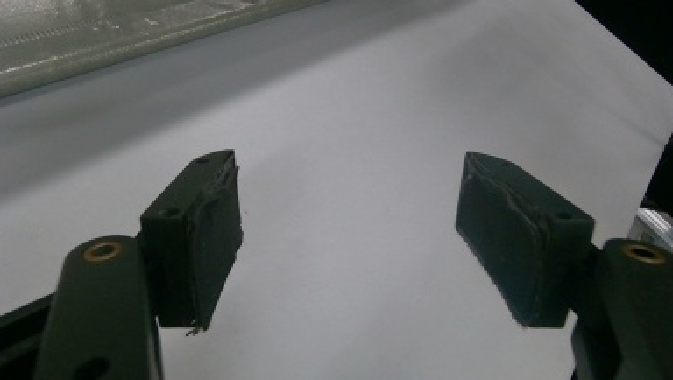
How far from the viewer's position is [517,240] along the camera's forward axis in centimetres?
8.4

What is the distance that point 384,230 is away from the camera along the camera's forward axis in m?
0.207

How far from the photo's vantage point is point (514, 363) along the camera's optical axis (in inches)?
7.88

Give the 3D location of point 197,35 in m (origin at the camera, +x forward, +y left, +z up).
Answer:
(0.218, 0.082, 0.090)

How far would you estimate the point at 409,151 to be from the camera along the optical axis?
9.57 inches

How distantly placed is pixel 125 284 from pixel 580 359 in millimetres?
82

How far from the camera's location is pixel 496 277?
0.308 ft

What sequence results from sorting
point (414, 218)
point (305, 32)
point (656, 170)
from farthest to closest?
point (656, 170) → point (305, 32) → point (414, 218)

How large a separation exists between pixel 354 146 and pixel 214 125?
0.266 ft

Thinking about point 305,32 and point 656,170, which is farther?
point 656,170

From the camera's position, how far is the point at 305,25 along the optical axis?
0.862 ft

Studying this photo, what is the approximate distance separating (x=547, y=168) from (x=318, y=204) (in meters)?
0.195

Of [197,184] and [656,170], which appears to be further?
[656,170]

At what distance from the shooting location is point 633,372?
0.054 m

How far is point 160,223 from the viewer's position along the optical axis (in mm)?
70

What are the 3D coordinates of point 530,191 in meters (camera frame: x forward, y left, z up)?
(0.087, -0.044, 0.000)

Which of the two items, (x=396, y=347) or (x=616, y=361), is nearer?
(x=616, y=361)

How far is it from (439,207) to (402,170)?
3.1 centimetres

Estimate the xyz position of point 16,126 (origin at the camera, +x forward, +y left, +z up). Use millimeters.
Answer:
(159, 138, 27)

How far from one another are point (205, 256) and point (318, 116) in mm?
161

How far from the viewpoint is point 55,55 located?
0.177 meters

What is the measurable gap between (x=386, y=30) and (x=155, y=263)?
275 millimetres

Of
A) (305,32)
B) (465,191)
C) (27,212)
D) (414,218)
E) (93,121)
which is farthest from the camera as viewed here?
(305,32)
